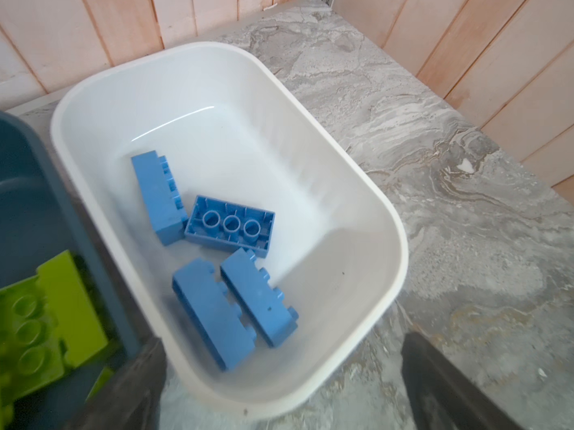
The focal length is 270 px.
Q: To back off from the blue brick at 228,339, should the gripper slide right or left?
A: right
Q: To end up at the white tub at 195,102, does the light blue lego at 274,318 have to move farther from the camera or closer to it?
A: farther
Q: With the light blue lego at 274,318 as the fixed target, is the white tub at 195,102 moved down or up in the image?
A: down
Q: Can you tell me which way the gripper should slide sideways to line up with the white tub at 195,102?
A: left
Q: From what you can see on screen, is the white tub at 195,102 up or down from the blue brick at 228,339?
A: up
